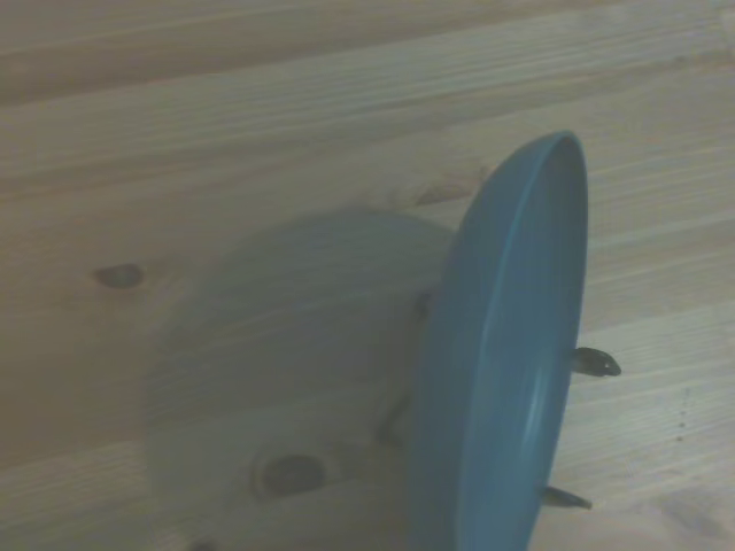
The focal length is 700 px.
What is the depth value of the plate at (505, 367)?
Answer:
35.3 cm.
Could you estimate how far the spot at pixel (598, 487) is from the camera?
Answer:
37.3 cm.
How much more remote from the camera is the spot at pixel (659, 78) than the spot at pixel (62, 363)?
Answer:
6.6 cm.
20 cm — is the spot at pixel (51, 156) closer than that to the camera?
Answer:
No.
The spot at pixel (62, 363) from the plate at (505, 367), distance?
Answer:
22.5 cm.
